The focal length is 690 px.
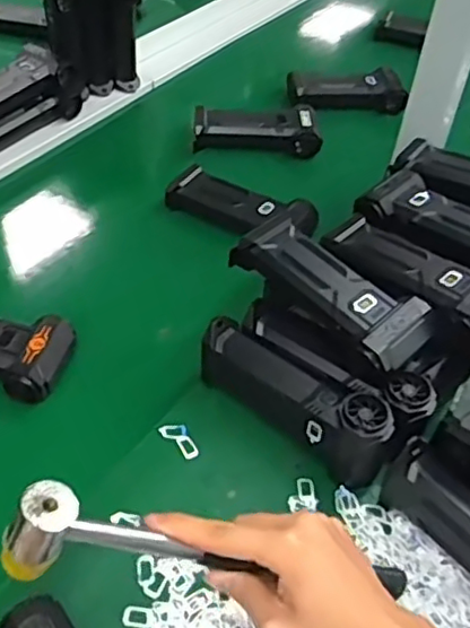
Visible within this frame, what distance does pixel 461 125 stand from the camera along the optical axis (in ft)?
2.889

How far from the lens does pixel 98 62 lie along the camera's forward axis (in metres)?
0.856

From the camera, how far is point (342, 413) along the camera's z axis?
0.489 metres

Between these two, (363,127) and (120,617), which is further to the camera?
(363,127)

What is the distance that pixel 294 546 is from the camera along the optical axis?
372mm

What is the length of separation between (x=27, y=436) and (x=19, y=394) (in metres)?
0.034

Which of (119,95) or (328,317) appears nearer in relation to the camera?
(328,317)

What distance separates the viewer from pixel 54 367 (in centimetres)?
55.9

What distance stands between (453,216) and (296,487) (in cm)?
26.6

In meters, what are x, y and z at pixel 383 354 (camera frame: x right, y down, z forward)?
(0.104, 0.027, 0.487)

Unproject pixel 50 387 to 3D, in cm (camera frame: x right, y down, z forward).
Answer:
(-14.9, 5.9, 55.6)

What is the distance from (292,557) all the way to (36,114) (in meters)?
0.624

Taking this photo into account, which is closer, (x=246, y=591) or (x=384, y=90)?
(x=246, y=591)

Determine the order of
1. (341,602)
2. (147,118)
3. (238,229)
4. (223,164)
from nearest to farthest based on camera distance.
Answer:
(341,602) < (238,229) < (223,164) < (147,118)

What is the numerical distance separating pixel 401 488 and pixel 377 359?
9.0 centimetres

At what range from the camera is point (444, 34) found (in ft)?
2.075

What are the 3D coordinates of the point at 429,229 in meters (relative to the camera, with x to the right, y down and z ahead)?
(0.168, -0.074, 0.594)

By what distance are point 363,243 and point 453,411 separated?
176mm

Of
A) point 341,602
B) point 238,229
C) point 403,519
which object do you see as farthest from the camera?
point 238,229

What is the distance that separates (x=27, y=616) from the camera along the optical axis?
414mm

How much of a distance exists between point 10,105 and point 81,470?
0.437m

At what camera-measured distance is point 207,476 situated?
526mm

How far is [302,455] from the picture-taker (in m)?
0.537
